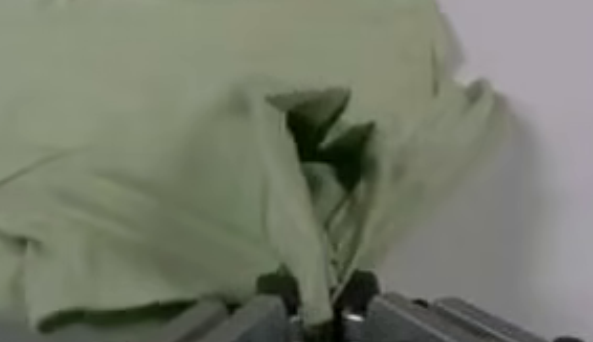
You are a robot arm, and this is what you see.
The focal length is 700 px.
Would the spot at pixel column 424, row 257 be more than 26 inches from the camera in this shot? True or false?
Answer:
false
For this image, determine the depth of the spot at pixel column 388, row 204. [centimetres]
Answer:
31.4 centimetres
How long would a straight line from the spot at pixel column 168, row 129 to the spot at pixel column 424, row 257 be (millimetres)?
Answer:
145 millimetres
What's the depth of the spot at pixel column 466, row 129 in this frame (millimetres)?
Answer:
353 millimetres
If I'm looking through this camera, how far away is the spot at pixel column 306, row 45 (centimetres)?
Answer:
41.5 centimetres
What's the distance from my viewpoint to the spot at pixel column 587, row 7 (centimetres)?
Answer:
44.8 centimetres
